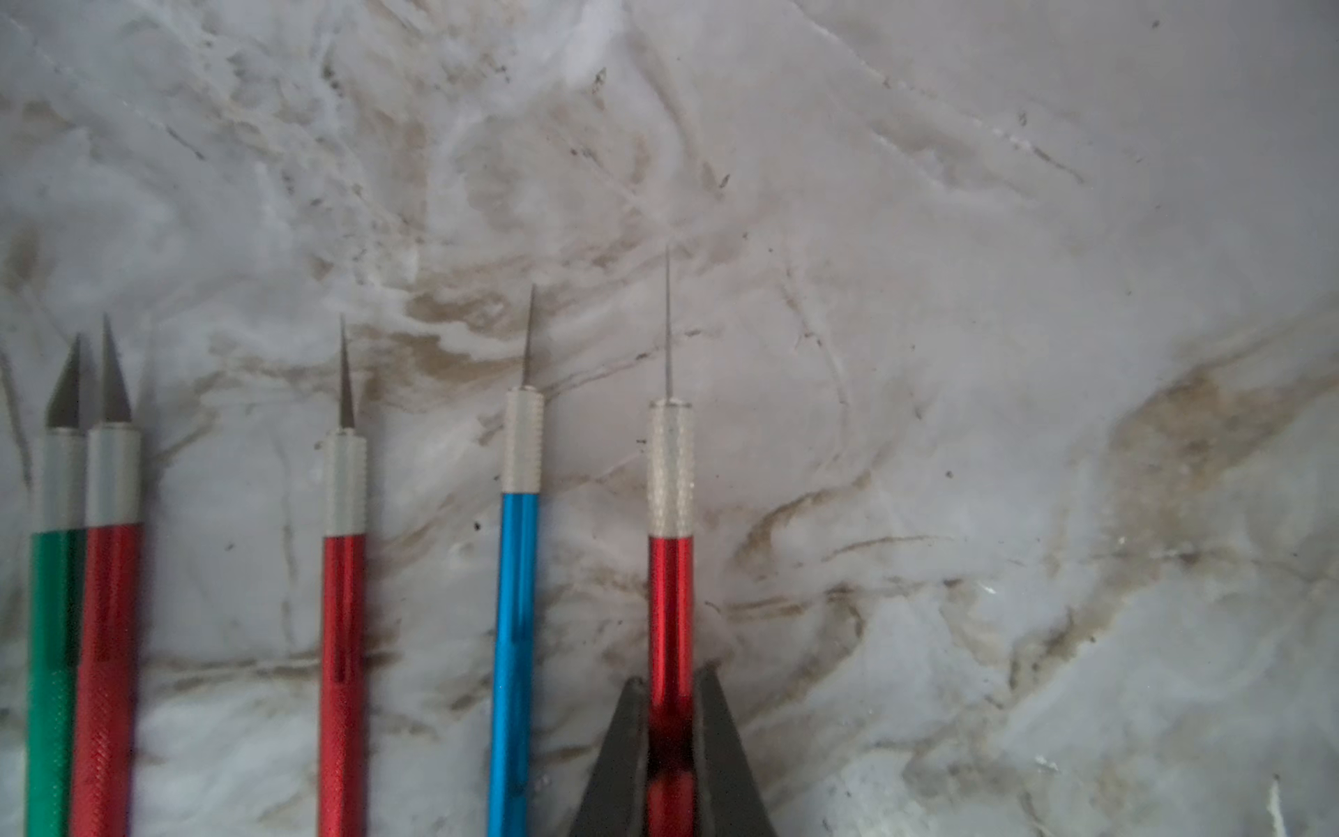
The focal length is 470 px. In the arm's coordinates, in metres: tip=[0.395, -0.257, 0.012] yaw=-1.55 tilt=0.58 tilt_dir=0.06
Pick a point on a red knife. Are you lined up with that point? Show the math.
Red knife: at (670, 593)
Spot straight below the gripper: (662, 701)
Gap right in the image: about 0.001 m
Gap up in the image: about 0.020 m
Image right, in the arm's axes = (cos(yaw), sin(yaw)) = (cos(-1.55), sin(-1.55)) = (0.021, -1.000)
Image up, in the arm's axes = (-sin(yaw), cos(yaw)) = (1.000, 0.021)
Move = gap right * image right + gap up * image up = 0.001 * (0.021, -1.000) + 0.020 * (1.000, 0.021) = (0.020, -0.001) m
Goal = tip + move = (0.395, -0.257) + (0.020, -0.001) = (0.415, -0.258) m
Length of the move = sqrt(0.020^2 + (-0.001)^2) = 0.02002 m
Lined up (within 0.02 m)? 0.02002 >= 0.02, so no
